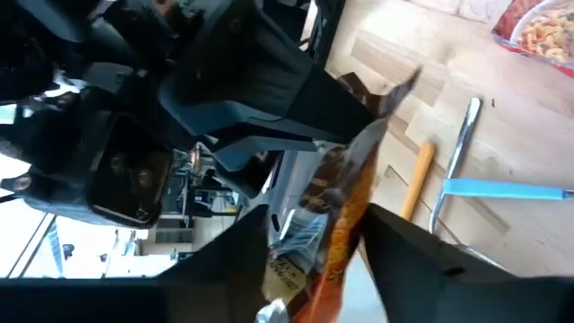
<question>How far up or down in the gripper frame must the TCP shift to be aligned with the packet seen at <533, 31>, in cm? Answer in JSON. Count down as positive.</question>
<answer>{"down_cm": -7.3}</answer>
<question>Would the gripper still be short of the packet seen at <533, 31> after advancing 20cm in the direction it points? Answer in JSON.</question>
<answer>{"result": false}</answer>
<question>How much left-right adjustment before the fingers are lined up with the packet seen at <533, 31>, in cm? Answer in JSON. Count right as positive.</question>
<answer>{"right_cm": 15.6}</answer>
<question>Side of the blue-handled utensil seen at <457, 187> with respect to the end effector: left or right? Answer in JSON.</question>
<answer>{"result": "right"}</answer>
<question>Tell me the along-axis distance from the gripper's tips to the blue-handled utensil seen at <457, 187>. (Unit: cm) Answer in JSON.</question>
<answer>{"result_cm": 14.4}</answer>
